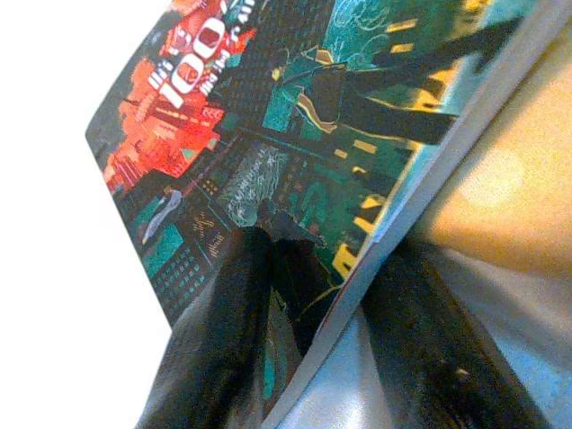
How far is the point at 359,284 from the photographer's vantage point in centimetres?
7.7

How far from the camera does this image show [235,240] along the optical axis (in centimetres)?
8.7

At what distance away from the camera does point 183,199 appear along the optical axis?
14.2cm

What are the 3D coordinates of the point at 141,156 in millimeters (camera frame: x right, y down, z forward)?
(-65, -26, 164)

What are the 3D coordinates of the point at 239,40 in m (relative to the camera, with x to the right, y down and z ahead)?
(-0.018, -0.066, 0.138)

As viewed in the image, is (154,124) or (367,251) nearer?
(367,251)

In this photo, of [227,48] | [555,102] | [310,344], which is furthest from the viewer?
[227,48]

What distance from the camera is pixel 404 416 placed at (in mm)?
68

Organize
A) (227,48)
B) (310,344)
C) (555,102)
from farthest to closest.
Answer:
(227,48)
(310,344)
(555,102)

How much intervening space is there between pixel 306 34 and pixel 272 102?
0.022 metres

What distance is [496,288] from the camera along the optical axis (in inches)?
2.82

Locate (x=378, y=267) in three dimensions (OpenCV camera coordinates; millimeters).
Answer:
(19, 11, 76)

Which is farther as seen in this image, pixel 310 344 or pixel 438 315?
pixel 310 344

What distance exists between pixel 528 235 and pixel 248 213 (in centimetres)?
7.3

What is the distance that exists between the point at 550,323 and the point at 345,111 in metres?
0.060

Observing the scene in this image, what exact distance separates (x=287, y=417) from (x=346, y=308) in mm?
42

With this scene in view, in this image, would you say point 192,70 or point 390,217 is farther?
point 192,70

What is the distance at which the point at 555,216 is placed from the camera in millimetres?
61

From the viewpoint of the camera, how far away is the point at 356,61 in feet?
0.291

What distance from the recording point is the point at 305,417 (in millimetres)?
97

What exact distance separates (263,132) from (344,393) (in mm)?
78

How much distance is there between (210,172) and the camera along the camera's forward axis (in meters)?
0.134

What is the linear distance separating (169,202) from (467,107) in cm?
11.3
